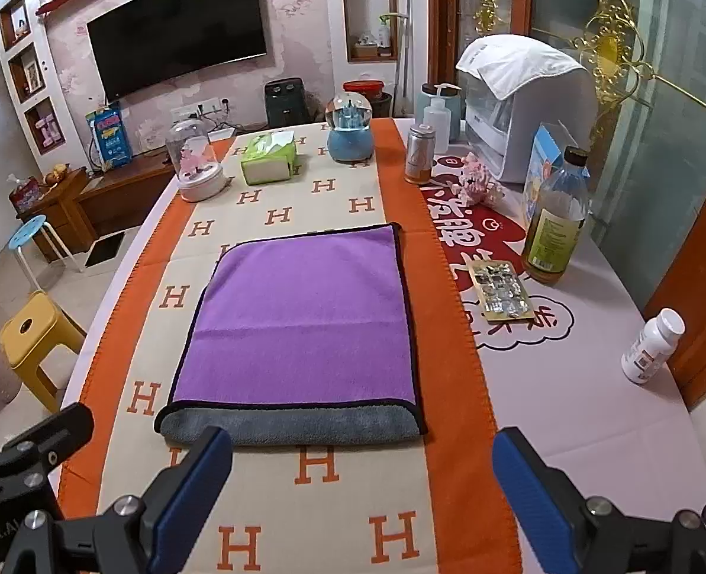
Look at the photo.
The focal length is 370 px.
I'd like the distance from the camera to the surface at (129, 157).
(A) 81.4 inches (B) 132.5 inches
Answer: (A)
Q: distance between the surface at (492, 371) and the surface at (326, 266)?
(A) 16.7 inches (B) 10.6 inches (C) 6.7 inches (D) 26.4 inches
Answer: (B)
Please compare the surface at (574, 327) and the surface at (326, 266) and say which is nearer to the camera.
(A) the surface at (326, 266) (B) the surface at (574, 327)
Answer: (B)
Say how far the surface at (147, 378) is from the surface at (96, 227).
(A) 91.8 inches (B) 180.9 inches (C) 356.4 inches
Answer: (A)
Does the surface at (96, 227) appear deeper in the image than the surface at (147, 378)?
(A) Yes (B) No
Answer: (A)
I want to know how far the surface at (298, 187) is from the camera.
(A) 83.7 inches (B) 57.9 inches (C) 27.8 inches (D) 40.1 inches
Answer: (C)
